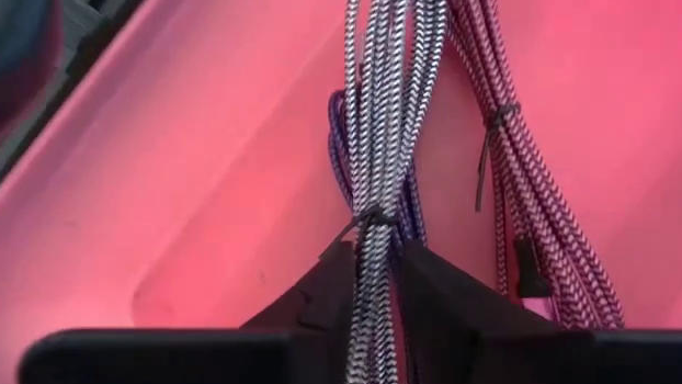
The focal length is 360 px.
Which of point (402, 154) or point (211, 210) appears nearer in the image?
point (402, 154)

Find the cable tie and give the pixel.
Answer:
(371, 221)

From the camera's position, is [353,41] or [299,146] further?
[299,146]

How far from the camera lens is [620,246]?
11.7cm

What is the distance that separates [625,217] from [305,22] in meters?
0.130

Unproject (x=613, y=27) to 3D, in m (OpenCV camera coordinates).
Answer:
(0.097, -0.058, 0.124)

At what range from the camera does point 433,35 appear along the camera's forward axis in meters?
0.103

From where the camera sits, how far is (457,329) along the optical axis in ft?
0.210

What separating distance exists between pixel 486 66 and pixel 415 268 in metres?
0.064

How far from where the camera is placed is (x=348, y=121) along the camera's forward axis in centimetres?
10.4

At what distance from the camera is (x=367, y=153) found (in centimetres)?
10.1

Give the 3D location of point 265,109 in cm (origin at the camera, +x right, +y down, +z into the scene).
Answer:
(-2.7, -3.0, 12.8)

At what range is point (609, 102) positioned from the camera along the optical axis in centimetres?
12.2

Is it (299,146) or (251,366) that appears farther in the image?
(299,146)

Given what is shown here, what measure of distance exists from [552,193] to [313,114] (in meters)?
0.084

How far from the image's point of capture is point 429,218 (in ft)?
0.384

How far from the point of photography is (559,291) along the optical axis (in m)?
0.101

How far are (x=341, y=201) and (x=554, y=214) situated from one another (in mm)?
69
